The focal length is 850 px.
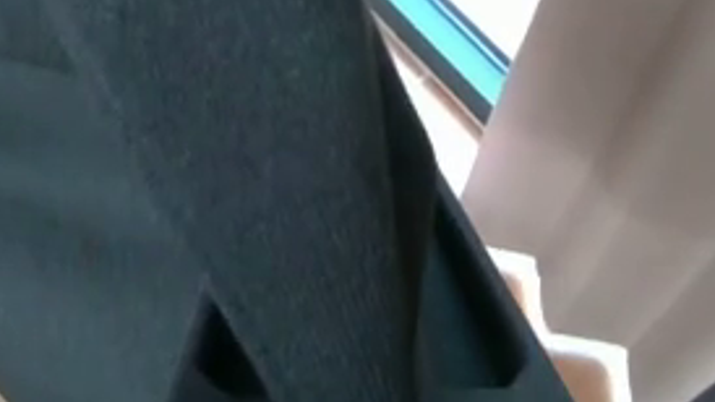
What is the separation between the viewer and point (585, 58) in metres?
1.034

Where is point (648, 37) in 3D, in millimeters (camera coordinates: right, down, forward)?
(315, -179, 946)

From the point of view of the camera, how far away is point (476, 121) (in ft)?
4.939

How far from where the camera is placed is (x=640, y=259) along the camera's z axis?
1.133 metres

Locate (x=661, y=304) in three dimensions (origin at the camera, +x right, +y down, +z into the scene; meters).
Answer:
(0.397, 0.135, 1.160)

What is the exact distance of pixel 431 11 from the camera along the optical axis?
60.88 inches

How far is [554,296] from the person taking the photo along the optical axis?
1306mm

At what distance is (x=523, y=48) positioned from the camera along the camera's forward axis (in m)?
1.096

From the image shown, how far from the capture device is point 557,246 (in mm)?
1259

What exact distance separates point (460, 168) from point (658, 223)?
43.2 centimetres

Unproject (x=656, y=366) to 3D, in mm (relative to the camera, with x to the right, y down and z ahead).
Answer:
(409, 229, 1220)

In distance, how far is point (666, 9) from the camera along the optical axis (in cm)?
90.8

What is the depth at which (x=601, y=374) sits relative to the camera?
1.308 meters
